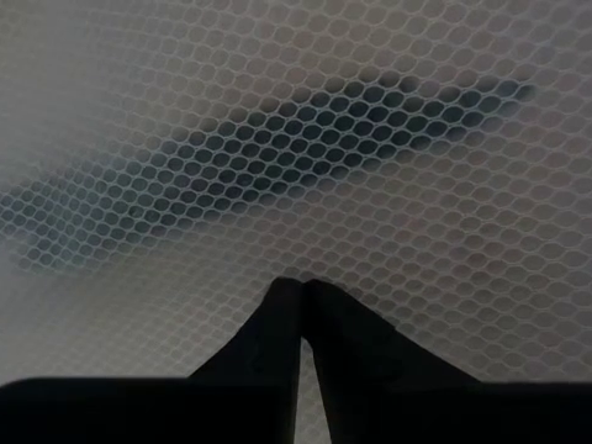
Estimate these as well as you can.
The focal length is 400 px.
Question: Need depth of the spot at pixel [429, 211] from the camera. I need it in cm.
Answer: Its depth is about 10.4 centimeters.

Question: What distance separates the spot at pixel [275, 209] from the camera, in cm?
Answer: About 10.5 centimeters.

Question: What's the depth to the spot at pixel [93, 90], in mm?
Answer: 112 millimeters or so.

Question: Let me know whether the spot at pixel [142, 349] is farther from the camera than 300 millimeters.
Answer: No.

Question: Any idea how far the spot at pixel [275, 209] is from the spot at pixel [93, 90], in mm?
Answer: Approximately 64 millimeters.

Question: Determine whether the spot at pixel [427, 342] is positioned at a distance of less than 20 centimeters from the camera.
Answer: Yes.

